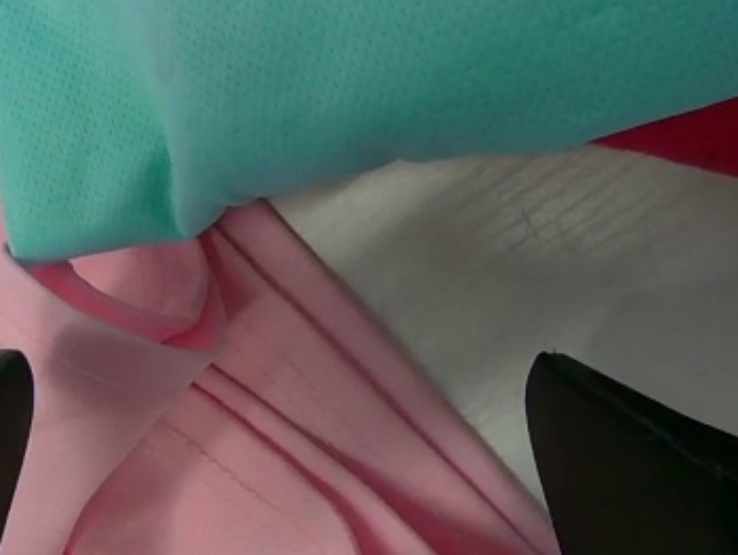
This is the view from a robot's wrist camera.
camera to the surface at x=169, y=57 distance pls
Depth: 12.2 cm.
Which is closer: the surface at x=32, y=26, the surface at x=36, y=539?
The surface at x=32, y=26 sits closer.
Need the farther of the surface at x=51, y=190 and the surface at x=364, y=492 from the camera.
The surface at x=364, y=492 lies farther out.
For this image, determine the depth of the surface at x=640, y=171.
Approximately 16.4 cm.
